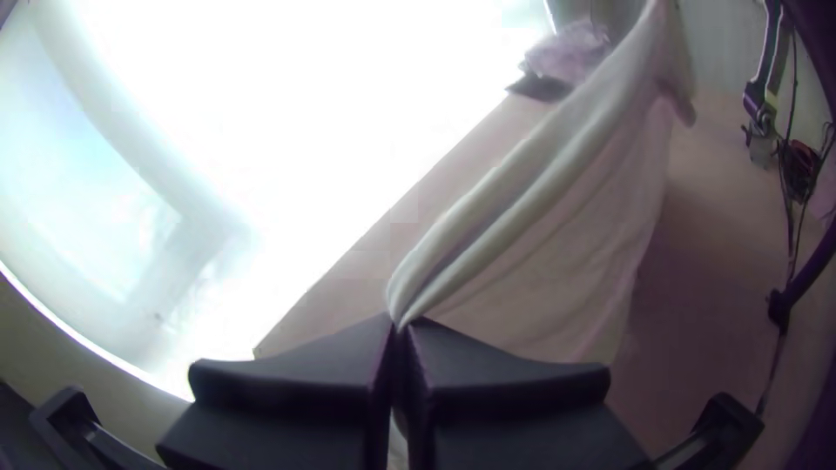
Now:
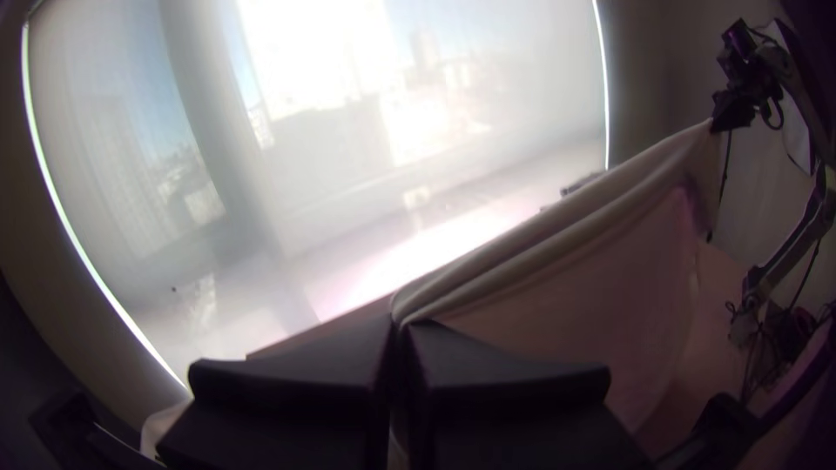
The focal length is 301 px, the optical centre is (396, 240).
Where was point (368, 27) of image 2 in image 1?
out of view
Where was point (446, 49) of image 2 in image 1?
out of view
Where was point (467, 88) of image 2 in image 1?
out of view
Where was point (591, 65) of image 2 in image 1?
out of view
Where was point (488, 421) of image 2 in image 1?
on the gripper
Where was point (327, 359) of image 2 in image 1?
on the gripper
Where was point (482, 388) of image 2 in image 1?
on the gripper
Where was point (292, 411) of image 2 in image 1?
on the gripper
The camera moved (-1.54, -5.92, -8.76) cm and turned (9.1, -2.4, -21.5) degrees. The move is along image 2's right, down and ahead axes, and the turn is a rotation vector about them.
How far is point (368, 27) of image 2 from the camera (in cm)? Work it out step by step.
Same point in image 1: out of view, so can't triangulate
Estimated depth ≈ 55.9 cm
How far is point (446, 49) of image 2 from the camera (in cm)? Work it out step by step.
Same point in image 1: out of view, so can't triangulate
Estimated depth ≈ 64.2 cm
